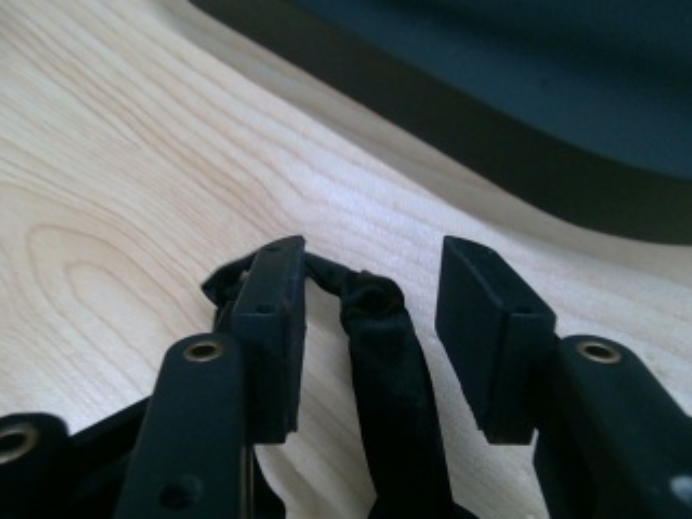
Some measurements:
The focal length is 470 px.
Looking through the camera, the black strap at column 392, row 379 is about 8.6 centimeters away.
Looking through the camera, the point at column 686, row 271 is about 13.0 centimeters away.
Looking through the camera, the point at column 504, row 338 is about 7.4 centimeters away.
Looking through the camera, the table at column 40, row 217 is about 15.2 centimeters away.
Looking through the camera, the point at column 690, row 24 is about 16.6 centimeters away.
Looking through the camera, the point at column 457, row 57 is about 16.7 centimeters away.
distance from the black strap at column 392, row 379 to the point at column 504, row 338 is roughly 2.3 centimeters
